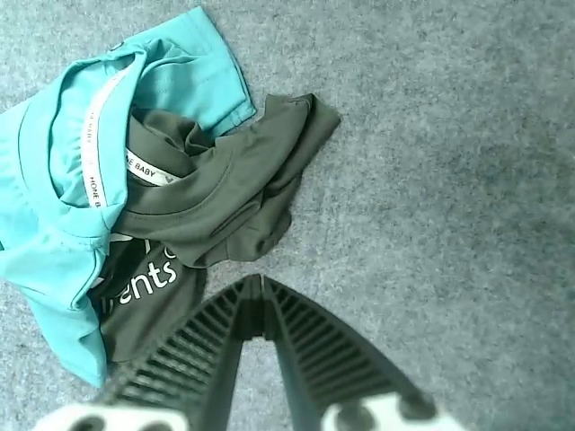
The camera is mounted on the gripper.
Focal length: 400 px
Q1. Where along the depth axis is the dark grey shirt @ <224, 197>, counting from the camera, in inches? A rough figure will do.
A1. 10 in.

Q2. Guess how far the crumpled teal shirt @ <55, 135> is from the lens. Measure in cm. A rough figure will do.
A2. 26 cm.

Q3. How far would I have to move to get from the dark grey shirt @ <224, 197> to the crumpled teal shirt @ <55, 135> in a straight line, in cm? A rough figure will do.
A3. 11 cm.

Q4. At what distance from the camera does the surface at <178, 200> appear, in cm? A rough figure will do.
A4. 25 cm.

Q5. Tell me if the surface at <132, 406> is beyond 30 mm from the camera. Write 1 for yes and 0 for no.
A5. 1

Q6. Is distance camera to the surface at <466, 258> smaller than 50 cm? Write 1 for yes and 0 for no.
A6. 1

